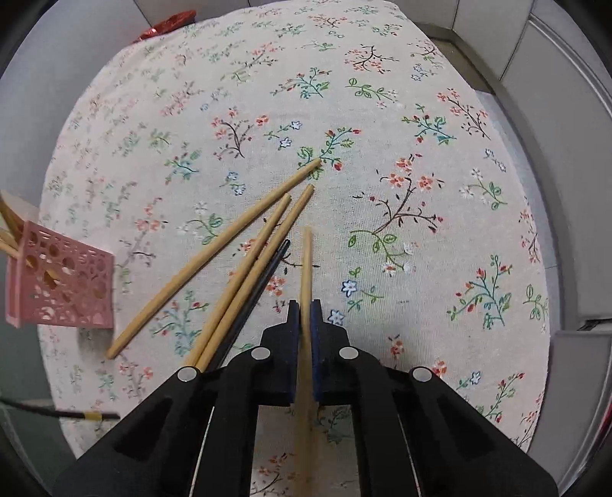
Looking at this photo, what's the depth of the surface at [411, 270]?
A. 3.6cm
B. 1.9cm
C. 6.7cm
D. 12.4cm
D. 12.4cm
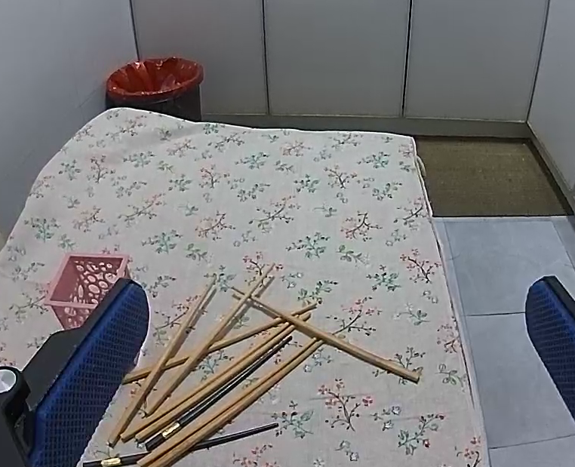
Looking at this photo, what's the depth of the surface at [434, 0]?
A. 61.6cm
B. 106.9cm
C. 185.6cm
B. 106.9cm
